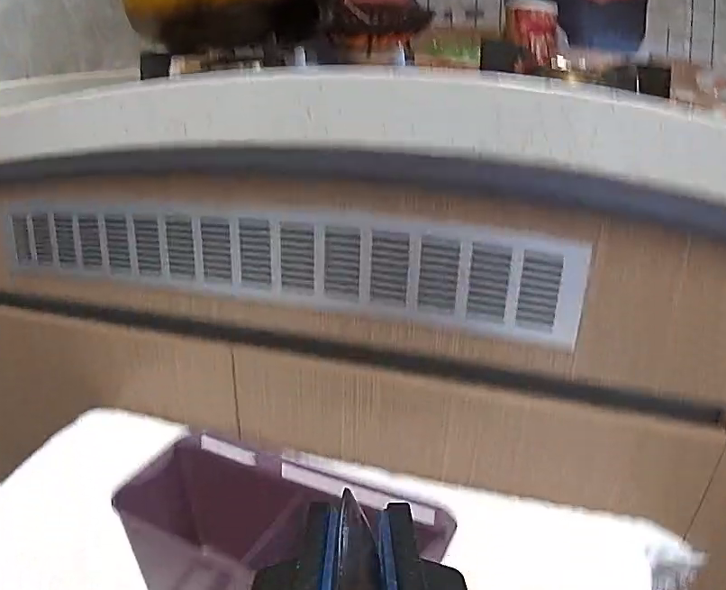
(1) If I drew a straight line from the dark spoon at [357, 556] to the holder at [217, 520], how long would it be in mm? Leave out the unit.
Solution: 273
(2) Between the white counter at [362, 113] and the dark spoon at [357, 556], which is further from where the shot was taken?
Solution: white counter
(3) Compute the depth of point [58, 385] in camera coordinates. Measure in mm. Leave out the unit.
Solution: 595
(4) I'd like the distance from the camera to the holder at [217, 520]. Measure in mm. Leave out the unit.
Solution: 347
